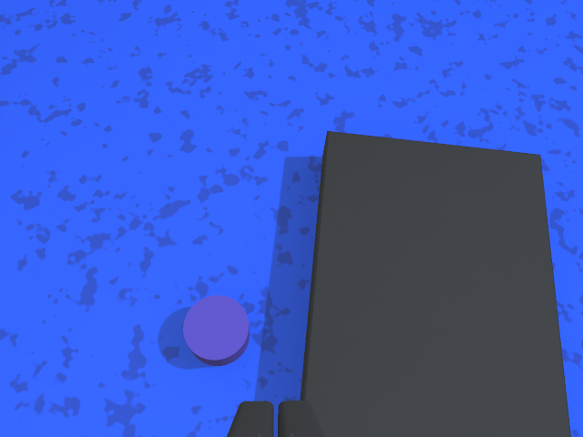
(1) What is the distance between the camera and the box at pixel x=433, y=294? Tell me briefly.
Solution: Roughly 0.205m from the viewpoint.
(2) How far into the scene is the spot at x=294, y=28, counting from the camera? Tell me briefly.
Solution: 0.287m from the camera.
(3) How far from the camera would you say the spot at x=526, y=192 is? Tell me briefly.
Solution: Somewhere near 0.225m.
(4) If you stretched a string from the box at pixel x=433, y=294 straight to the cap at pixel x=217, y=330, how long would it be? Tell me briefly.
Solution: Straight line: 0.084m.
